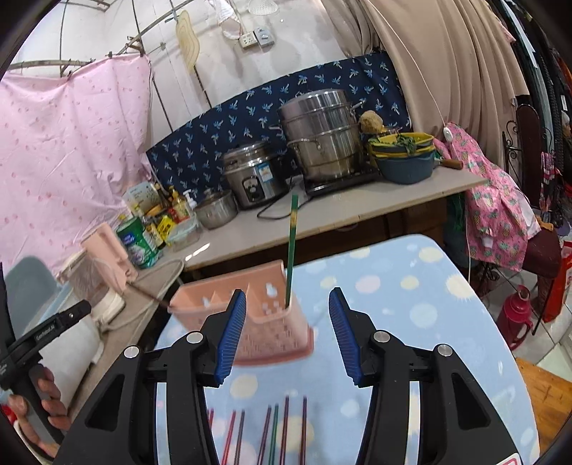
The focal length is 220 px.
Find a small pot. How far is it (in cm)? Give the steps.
Location: (217, 209)
Edge pixels: (196, 214), (234, 200)
Size in the image = √((234 − 196)² + (214 − 200)²) = 40 px
Real size ≈ 17.2 cm
Depth = focal length × real size ÷ size in the image = 220 × 17.2 ÷ 40 = 94.6 cm
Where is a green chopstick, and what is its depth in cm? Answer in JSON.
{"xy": [292, 238], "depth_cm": 27.9}
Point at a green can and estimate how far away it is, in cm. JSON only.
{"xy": [138, 241], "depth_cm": 75.8}
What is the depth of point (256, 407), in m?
0.255
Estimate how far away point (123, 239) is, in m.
0.723
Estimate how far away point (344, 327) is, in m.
0.087
